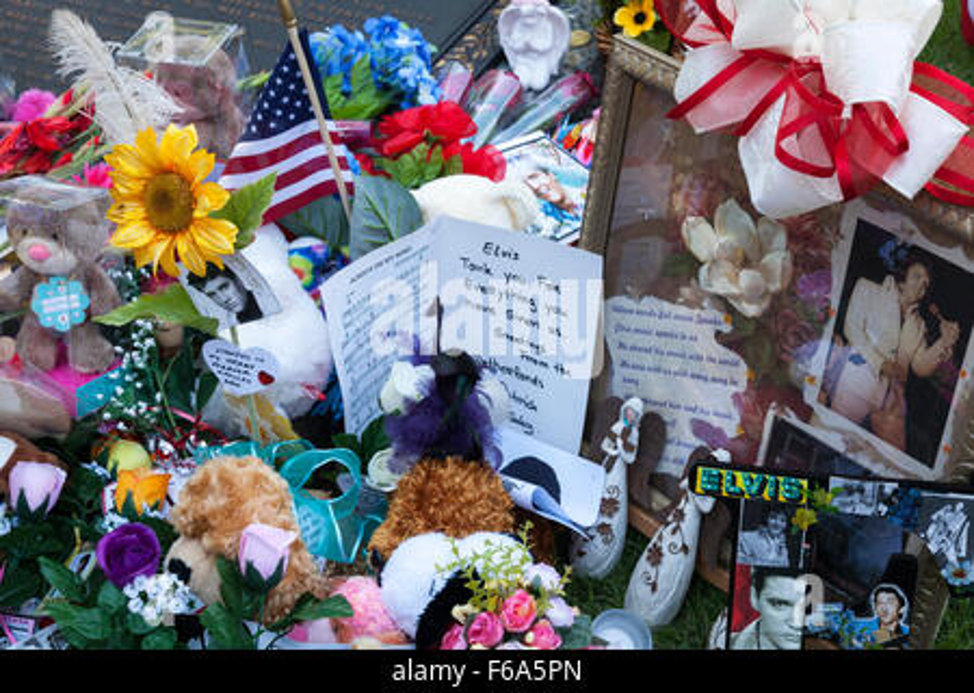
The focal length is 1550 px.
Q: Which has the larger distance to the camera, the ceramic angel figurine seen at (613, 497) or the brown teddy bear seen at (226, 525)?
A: the ceramic angel figurine
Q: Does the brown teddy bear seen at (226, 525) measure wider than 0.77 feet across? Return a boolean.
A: false
